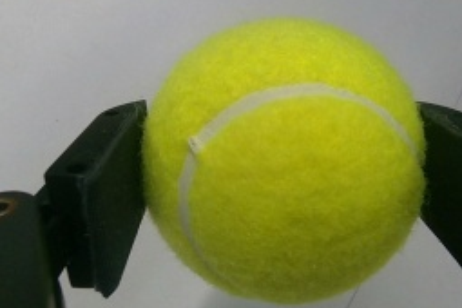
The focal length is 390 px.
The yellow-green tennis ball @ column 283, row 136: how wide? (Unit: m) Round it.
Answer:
~0.07 m.
